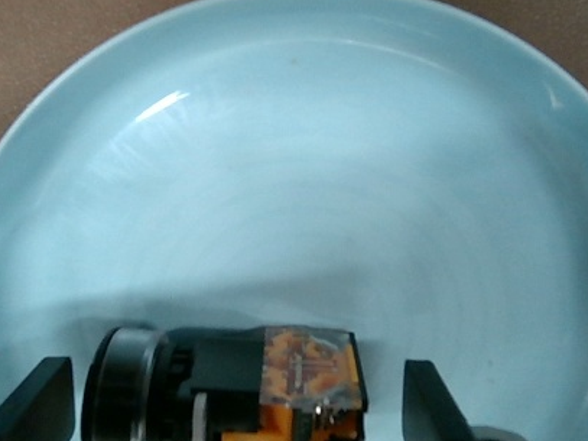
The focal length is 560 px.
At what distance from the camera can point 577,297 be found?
0.153m

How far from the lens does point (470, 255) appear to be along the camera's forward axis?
0.499 feet

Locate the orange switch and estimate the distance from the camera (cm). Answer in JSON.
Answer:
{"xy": [240, 417], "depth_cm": 13.0}

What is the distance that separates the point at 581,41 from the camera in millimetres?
142

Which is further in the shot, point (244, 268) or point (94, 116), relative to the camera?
point (244, 268)

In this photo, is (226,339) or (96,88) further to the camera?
(226,339)

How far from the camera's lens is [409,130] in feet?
0.459

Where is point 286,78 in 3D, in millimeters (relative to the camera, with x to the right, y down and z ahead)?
(-2, -35, 134)

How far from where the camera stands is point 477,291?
156 mm

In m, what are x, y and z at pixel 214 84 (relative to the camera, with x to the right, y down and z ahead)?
(-0.019, -0.033, 0.135)

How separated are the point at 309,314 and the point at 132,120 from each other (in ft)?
0.232

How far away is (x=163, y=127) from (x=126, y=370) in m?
0.060

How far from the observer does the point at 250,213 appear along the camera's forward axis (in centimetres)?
14.8

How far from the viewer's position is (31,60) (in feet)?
0.457

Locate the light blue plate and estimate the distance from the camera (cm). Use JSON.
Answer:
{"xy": [385, 172], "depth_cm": 14.4}

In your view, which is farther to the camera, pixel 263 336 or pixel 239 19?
pixel 263 336

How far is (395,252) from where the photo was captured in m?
0.152

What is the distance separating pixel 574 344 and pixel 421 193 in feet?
0.199

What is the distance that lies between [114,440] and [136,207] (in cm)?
5.6
